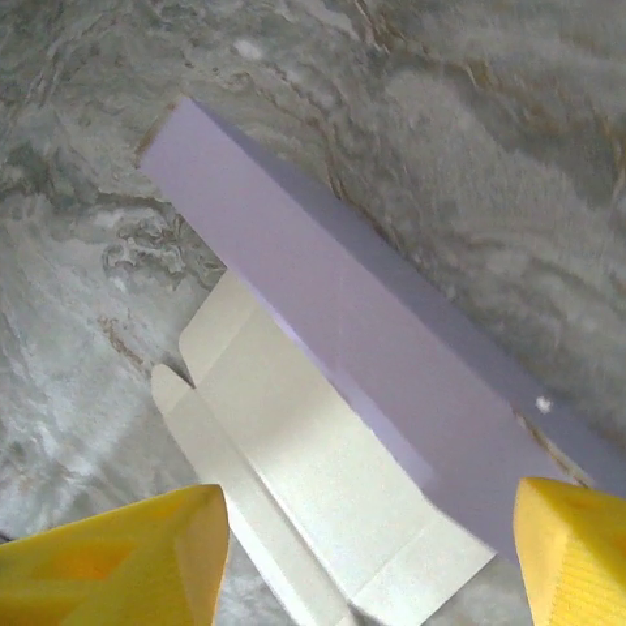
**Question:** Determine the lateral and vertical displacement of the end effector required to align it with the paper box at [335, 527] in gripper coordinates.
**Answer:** Move the gripper 2 cm to the left and 19 cm down.

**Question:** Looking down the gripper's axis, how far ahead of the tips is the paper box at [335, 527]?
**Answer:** Estimated 17 cm.

